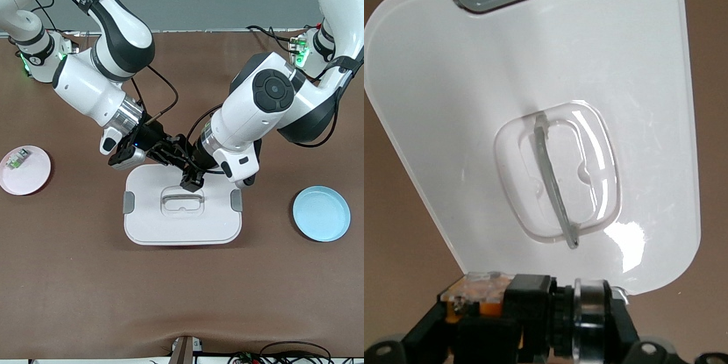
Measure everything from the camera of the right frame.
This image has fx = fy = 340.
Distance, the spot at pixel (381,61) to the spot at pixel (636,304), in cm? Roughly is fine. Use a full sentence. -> The Euclidean distance from the spot at pixel (381,61) to the spot at pixel (636,304) measures 53cm.
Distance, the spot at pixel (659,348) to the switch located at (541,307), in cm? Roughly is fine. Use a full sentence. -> The Euclidean distance from the spot at pixel (659,348) to the switch located at (541,307) measures 4cm.
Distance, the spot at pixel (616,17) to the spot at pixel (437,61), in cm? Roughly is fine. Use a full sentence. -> The Euclidean distance from the spot at pixel (616,17) to the spot at pixel (437,61) measures 13cm.
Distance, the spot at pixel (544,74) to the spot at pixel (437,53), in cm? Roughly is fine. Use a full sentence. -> The Euclidean distance from the spot at pixel (544,74) to the spot at pixel (437,53) measures 8cm.
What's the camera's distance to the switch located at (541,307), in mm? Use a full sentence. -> Relative to the camera, the switch located at (541,307) sits at a depth of 129mm.
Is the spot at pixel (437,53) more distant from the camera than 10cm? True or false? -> true
